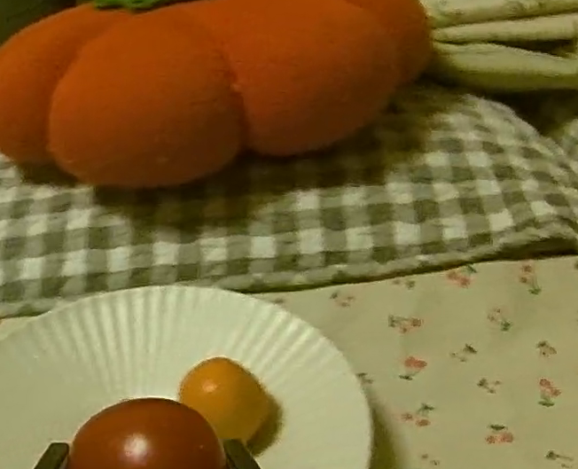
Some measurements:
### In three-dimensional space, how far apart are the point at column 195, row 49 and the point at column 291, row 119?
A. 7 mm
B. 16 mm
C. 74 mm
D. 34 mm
C.

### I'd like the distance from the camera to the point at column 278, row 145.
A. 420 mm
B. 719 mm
A.

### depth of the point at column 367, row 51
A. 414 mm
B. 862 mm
A.

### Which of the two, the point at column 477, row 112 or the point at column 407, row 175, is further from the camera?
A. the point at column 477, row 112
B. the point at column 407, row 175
A.

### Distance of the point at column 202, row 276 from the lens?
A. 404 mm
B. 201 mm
A.

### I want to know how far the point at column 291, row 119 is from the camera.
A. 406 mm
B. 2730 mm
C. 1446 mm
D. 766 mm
A.

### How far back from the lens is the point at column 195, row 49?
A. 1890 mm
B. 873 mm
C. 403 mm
C.

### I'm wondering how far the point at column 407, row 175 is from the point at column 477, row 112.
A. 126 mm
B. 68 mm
A.

